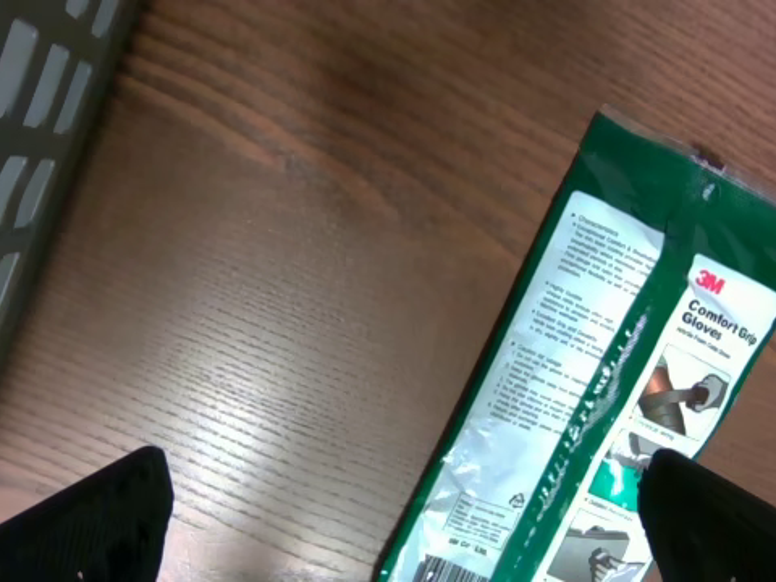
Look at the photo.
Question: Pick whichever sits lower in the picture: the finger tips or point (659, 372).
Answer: the finger tips

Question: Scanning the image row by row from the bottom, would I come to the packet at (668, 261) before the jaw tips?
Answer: no

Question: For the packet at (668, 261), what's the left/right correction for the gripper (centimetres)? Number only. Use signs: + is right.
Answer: +13.2

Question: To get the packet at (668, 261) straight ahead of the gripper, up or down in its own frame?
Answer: down

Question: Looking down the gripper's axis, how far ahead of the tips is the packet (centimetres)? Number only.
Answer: 16.9

